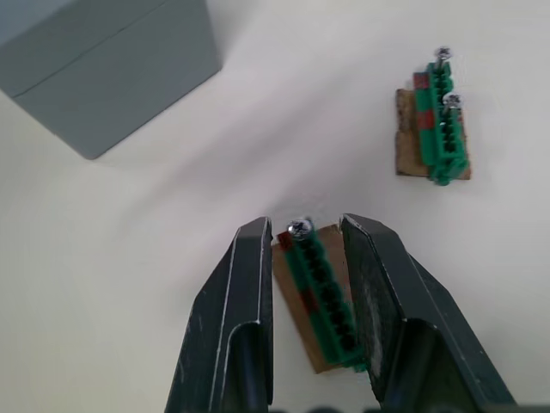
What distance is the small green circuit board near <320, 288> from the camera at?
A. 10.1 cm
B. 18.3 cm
A
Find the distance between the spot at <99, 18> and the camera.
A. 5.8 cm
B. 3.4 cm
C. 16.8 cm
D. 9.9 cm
D
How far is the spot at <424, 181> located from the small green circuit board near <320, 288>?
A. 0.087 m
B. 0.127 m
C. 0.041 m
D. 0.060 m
D
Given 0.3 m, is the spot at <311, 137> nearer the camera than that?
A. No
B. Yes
B
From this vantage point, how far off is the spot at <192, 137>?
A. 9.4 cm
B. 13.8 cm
B
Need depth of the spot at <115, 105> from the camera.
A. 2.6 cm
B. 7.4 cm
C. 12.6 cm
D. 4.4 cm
C
